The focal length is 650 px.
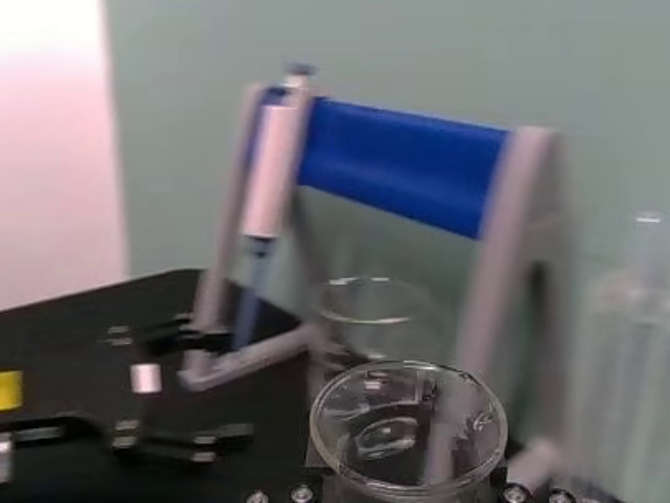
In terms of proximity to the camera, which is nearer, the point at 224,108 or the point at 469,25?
the point at 469,25

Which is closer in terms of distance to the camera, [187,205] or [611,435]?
[611,435]

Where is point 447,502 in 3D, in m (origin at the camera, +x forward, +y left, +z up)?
(0.139, -0.024, -0.054)

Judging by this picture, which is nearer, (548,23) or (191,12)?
(548,23)

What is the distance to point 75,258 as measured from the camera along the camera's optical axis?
107.9cm

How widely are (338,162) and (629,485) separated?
1.034 ft

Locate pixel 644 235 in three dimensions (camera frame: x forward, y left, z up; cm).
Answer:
(35.7, -17.4, 0.9)

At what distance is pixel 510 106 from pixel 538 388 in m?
0.209

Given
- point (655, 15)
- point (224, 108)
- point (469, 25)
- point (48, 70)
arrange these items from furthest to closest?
point (48, 70), point (224, 108), point (469, 25), point (655, 15)

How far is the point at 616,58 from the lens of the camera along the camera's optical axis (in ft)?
1.321

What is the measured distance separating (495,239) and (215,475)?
0.902 feet

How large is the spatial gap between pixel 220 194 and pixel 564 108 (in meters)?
0.496

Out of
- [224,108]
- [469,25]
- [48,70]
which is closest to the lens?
[469,25]

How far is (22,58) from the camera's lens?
941 mm

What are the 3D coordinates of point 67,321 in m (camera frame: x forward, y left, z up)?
(0.721, 0.288, -0.076)

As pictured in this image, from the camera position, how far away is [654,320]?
0.353 meters

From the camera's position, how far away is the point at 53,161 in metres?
1.010

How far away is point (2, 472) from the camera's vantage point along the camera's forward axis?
0.333 meters

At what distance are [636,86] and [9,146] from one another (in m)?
0.875

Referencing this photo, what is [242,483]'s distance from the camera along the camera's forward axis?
48.0cm

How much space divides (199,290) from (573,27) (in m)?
0.551

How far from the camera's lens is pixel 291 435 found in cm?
53.6

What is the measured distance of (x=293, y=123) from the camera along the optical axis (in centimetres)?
49.2
